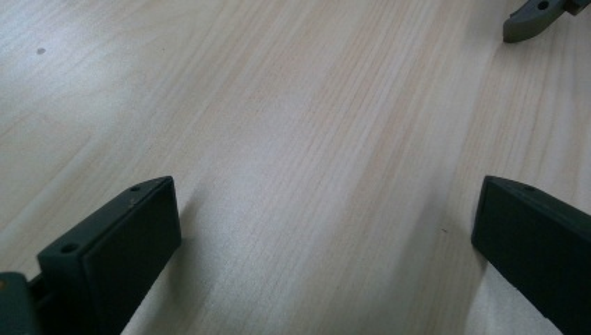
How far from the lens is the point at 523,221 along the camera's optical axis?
70mm

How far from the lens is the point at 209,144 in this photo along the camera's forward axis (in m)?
0.11

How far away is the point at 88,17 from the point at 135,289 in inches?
5.29

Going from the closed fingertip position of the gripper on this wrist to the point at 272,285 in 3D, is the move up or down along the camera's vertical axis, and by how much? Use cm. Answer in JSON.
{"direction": "down", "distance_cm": 2.8}

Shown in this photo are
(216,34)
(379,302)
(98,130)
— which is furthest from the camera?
(216,34)

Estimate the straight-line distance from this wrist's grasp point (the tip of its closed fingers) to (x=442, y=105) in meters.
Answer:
0.06

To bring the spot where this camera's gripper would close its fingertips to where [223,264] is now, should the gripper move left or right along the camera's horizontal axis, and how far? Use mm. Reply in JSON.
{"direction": "left", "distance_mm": 32}

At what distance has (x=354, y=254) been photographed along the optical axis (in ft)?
0.31

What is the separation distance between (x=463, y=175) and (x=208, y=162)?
90 mm

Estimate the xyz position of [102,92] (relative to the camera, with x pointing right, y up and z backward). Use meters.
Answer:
(-0.077, 0.030, -0.120)

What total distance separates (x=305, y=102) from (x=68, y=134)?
9.0 centimetres

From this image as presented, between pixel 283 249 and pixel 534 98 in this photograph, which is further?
pixel 534 98

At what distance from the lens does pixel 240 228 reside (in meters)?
0.10

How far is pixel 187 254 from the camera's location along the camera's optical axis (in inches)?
3.69

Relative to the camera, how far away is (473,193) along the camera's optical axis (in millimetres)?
103

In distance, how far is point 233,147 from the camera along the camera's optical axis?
0.11 m

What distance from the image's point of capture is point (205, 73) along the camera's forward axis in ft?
0.41

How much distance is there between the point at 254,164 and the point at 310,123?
1.03 inches

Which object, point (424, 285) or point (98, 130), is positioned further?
point (98, 130)

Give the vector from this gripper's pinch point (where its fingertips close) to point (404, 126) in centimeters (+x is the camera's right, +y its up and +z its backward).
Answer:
(3.2, 2.3, -0.1)

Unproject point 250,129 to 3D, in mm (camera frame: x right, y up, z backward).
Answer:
(-17, 14, -113)

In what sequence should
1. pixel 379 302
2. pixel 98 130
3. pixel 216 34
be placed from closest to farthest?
pixel 379 302
pixel 98 130
pixel 216 34

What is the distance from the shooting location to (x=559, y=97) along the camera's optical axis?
0.396 feet

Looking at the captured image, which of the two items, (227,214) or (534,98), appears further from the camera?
(534,98)

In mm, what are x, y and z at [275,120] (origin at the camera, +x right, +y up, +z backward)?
(-8, 18, -115)

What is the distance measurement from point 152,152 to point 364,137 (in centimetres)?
7.7

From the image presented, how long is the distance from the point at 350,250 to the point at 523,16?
115mm
